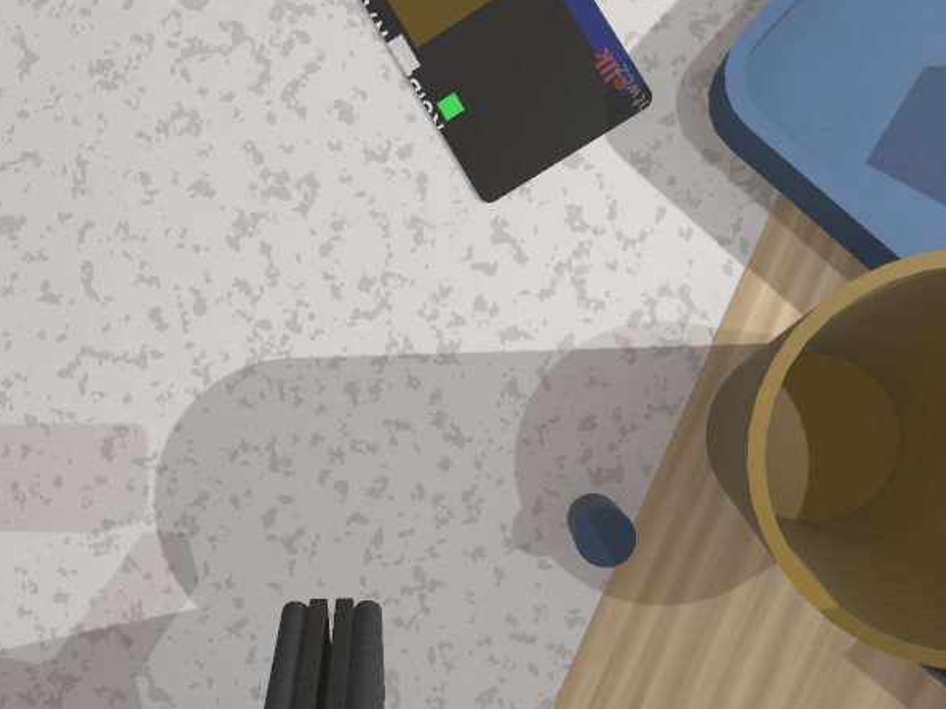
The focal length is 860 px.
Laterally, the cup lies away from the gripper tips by 0.129m to the right.
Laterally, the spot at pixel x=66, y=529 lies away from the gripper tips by 0.093m to the left.
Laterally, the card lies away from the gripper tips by 0.037m to the right.
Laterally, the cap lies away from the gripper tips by 0.056m to the right.
